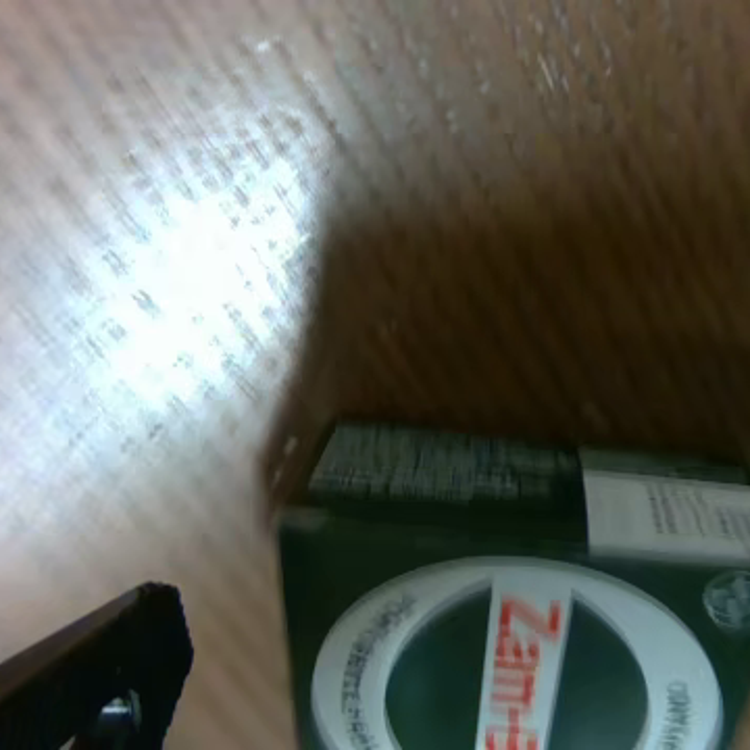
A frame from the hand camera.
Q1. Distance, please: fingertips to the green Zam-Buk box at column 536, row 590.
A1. 1.8 cm

